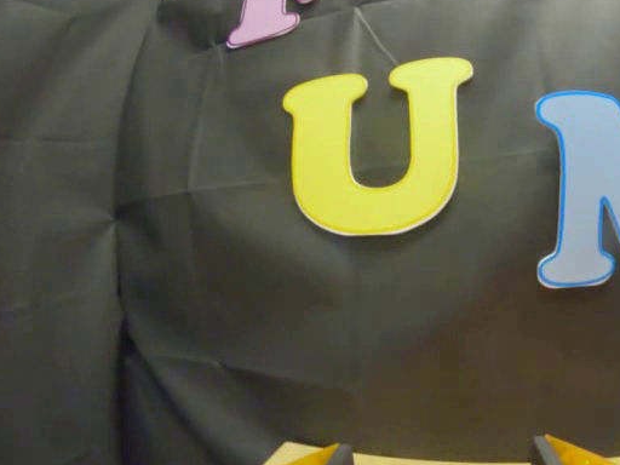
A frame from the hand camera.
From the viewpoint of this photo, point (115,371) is 86.2 cm away.
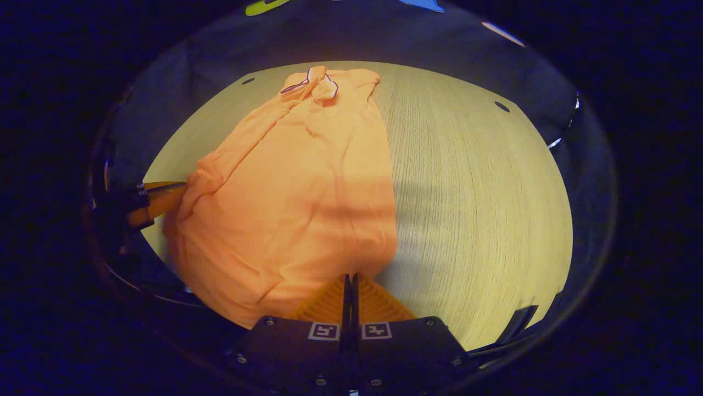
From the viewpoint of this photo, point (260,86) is 34.3 cm away.
